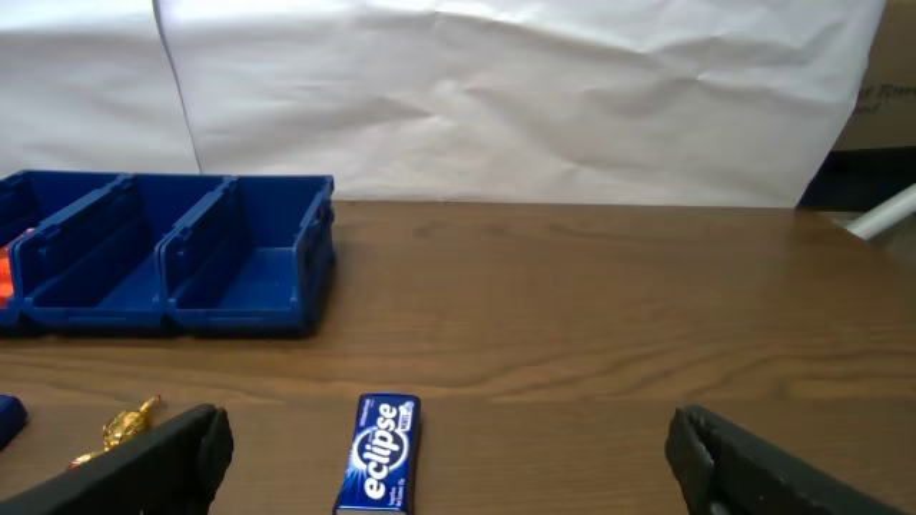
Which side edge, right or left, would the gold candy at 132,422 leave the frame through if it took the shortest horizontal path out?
left
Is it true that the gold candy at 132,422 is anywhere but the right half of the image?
yes
